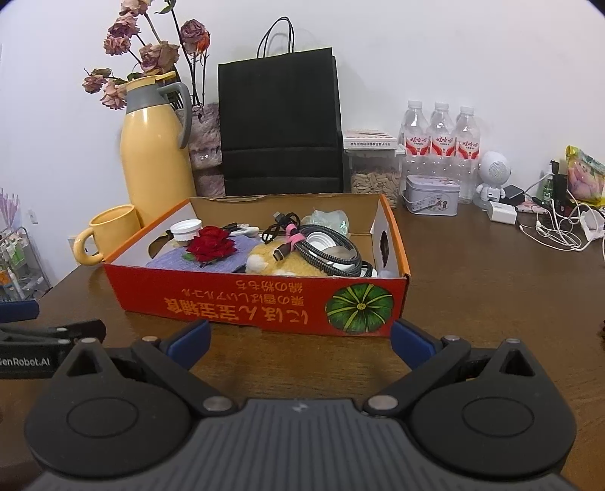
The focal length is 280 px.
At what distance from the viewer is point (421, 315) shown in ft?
0.92

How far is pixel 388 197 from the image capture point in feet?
1.78

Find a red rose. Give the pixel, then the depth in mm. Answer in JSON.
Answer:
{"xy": [212, 241], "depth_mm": 323}

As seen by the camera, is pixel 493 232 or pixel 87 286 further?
pixel 493 232

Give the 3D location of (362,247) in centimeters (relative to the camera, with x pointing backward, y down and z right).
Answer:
(-41.8, -0.8, 9.0)

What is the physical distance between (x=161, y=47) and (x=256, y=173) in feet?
1.16

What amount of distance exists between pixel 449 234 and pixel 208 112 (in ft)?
1.79

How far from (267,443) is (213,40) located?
31.13 inches

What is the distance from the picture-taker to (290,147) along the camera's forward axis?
21.47 inches

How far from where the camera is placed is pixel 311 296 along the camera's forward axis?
0.24 m

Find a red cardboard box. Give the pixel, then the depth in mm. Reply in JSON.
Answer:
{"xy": [249, 302], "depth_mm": 255}

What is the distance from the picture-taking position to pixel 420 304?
295 mm

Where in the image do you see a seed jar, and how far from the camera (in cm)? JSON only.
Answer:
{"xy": [373, 174], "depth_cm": 52.7}

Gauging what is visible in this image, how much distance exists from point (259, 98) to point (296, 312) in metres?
0.46

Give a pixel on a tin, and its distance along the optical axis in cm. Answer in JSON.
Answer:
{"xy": [431, 194], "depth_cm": 50.3}

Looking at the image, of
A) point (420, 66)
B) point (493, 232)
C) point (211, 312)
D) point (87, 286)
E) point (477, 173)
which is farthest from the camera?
point (477, 173)

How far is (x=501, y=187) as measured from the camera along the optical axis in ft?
1.76

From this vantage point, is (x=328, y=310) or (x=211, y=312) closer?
(x=328, y=310)

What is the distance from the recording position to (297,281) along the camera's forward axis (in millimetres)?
234

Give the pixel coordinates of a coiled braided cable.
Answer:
(323, 257)

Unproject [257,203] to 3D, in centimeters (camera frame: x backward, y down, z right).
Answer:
(-45.3, -8.0, -7.3)

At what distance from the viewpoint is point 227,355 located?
247mm
